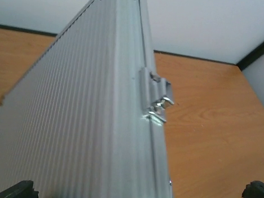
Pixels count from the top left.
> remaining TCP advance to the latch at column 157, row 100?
1.7 cm
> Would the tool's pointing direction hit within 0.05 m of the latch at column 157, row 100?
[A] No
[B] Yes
B
